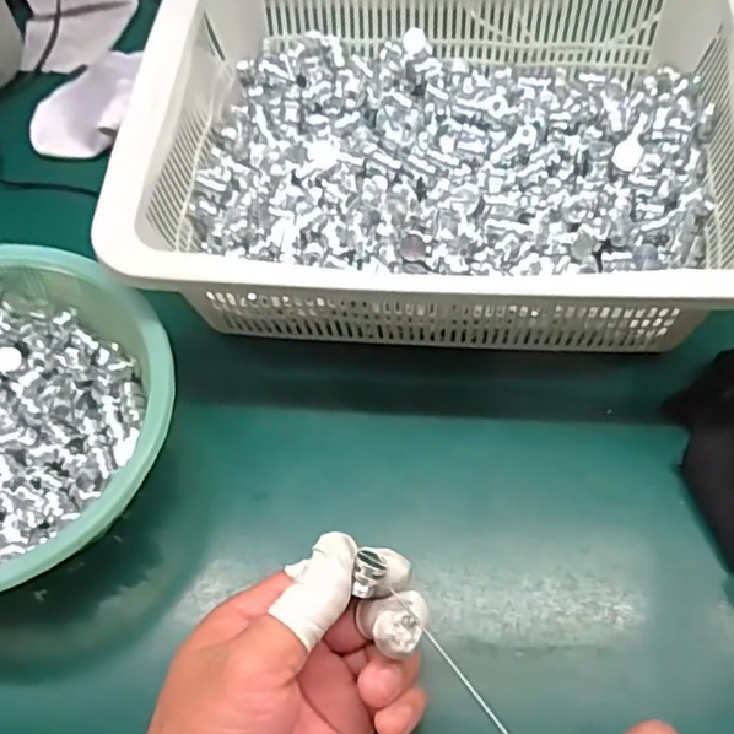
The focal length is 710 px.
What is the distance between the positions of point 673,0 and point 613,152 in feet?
0.339

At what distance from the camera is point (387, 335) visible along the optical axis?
40.1 cm

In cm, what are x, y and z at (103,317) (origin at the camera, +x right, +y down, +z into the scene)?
(-14.0, -2.3, 40.1)

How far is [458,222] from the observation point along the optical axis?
388 millimetres

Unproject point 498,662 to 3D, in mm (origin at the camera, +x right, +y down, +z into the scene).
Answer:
(62, 138, 311)

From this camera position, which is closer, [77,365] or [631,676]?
[631,676]

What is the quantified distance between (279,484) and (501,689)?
6.28 inches

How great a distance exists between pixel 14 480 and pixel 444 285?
23.5 centimetres

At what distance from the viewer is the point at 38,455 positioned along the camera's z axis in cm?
37.3

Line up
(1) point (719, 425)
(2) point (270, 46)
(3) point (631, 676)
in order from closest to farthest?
(3) point (631, 676) → (1) point (719, 425) → (2) point (270, 46)

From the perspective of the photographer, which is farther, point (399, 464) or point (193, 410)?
point (193, 410)

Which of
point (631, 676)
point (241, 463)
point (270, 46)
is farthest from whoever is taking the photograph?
point (270, 46)

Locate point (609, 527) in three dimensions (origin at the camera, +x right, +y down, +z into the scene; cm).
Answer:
(12.3, 8.2, 34.7)

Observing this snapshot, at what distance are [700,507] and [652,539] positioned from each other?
0.096ft

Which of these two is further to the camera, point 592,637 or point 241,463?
point 241,463

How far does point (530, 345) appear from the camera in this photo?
39.6cm

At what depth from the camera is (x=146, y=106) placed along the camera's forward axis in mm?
408

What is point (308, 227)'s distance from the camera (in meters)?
0.394

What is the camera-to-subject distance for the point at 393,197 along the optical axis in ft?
1.321

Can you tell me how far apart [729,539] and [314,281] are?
0.782ft

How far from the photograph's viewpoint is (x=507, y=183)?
1.410ft

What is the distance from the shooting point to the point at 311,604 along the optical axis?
26.3cm

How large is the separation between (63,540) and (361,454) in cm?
15.2
